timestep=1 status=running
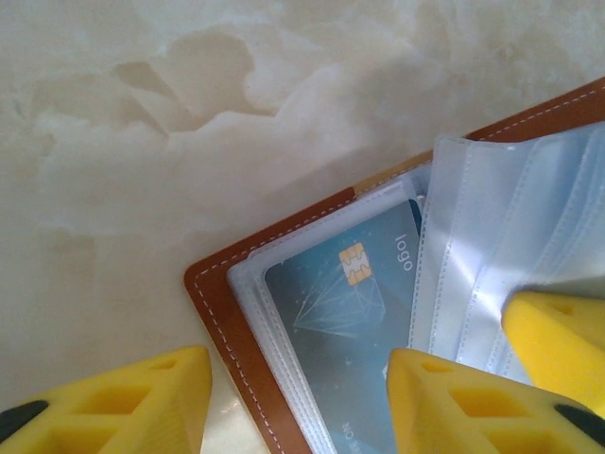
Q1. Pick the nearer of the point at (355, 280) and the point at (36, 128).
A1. The point at (36, 128).

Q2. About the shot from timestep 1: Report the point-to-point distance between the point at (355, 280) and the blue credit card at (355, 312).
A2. 10 millimeters.

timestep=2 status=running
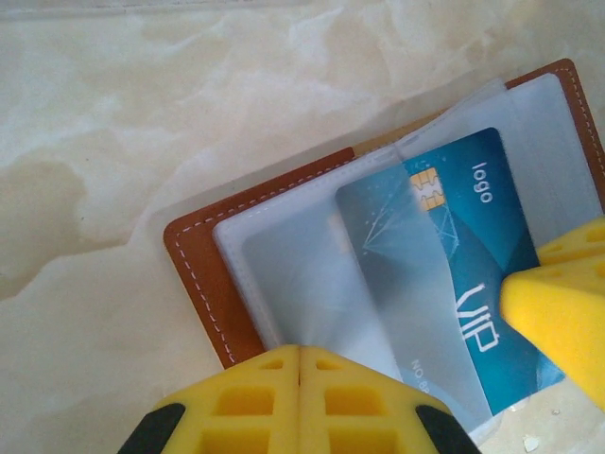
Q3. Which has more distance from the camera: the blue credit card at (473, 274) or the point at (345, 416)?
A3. The blue credit card at (473, 274).

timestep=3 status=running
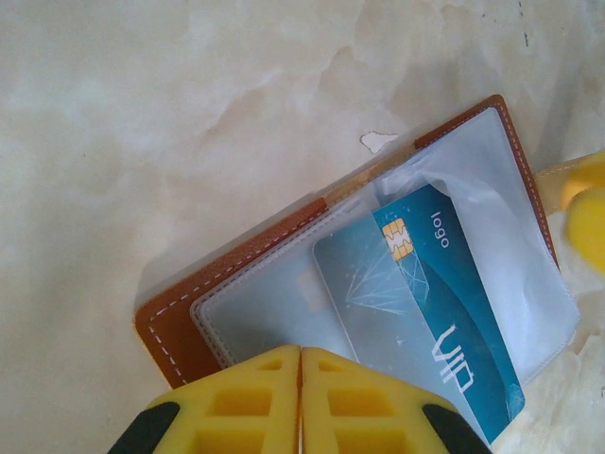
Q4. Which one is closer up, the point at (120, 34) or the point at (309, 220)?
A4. The point at (120, 34).

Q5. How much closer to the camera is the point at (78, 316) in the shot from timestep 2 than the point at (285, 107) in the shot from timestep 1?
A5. 31 millimeters.

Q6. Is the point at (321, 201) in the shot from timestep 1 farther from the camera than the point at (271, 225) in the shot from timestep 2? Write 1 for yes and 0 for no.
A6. 1

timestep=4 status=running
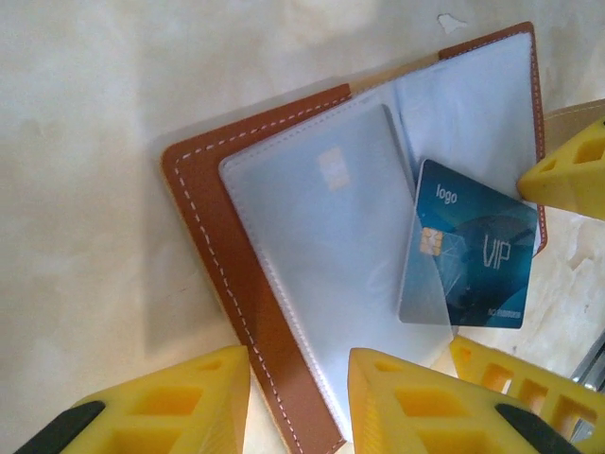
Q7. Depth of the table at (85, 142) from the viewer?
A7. 78 millimeters.

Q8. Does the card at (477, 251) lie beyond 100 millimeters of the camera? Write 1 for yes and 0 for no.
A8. 1

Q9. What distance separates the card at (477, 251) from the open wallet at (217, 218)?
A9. 101 millimeters.

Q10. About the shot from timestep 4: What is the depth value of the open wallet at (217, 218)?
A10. 93 millimeters.

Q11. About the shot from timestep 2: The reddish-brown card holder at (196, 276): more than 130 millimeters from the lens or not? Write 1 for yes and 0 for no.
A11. 0

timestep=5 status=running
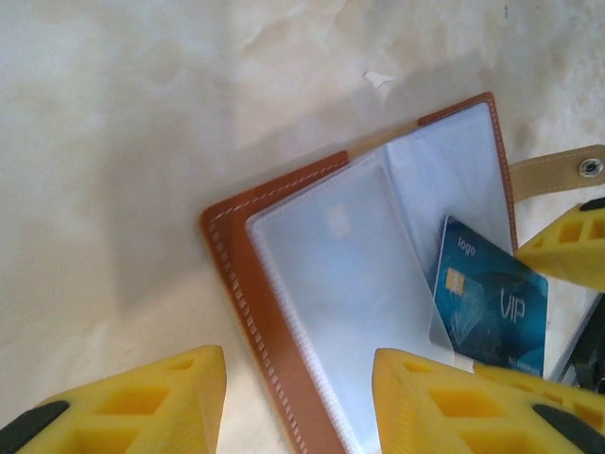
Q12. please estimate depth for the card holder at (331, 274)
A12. 124 millimeters.

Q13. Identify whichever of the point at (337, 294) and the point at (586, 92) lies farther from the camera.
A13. The point at (586, 92).

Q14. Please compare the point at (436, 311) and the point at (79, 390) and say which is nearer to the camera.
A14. The point at (79, 390).

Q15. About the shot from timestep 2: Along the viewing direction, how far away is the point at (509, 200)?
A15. 110 millimeters.

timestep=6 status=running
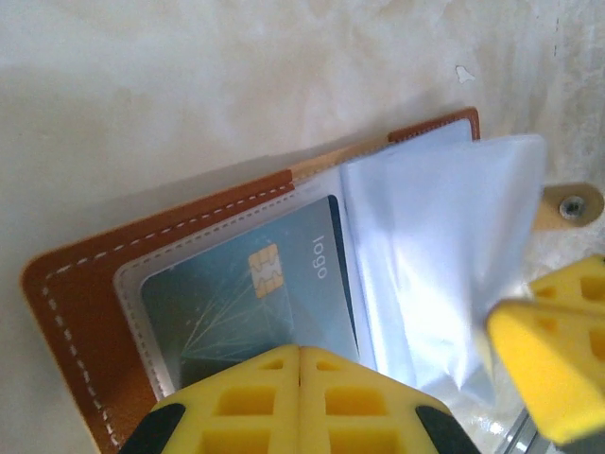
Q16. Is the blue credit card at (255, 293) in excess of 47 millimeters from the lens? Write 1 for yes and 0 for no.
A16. 1

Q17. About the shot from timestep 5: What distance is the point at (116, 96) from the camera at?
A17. 92 millimeters.

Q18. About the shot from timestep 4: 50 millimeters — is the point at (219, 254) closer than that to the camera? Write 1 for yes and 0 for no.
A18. 0

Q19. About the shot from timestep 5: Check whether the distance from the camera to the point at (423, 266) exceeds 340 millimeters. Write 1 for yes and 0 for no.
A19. 0

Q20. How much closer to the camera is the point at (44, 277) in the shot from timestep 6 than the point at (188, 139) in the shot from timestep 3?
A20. 27 millimeters.

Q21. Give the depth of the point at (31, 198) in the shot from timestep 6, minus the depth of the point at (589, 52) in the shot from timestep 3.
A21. -143 millimeters.

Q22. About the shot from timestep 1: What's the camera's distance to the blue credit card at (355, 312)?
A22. 115 millimeters.

